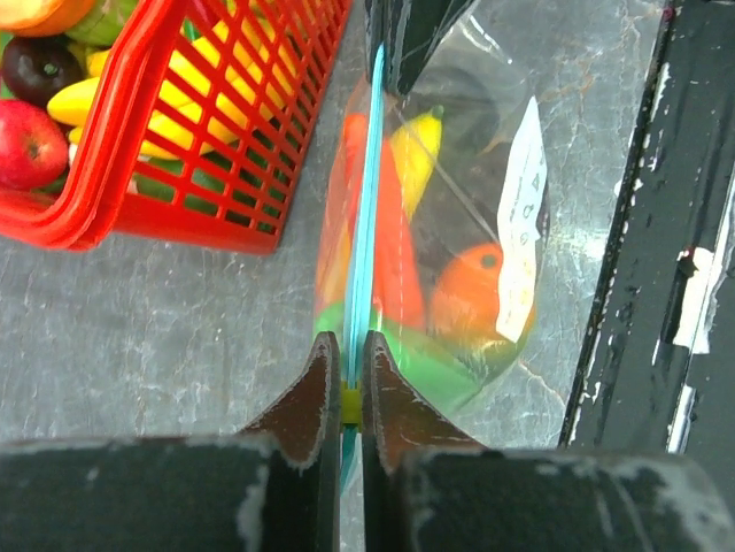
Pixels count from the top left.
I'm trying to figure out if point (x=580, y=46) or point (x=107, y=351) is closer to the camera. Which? point (x=580, y=46)
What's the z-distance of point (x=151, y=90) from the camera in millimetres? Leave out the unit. 213
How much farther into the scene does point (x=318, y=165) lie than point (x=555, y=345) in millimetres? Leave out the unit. 71
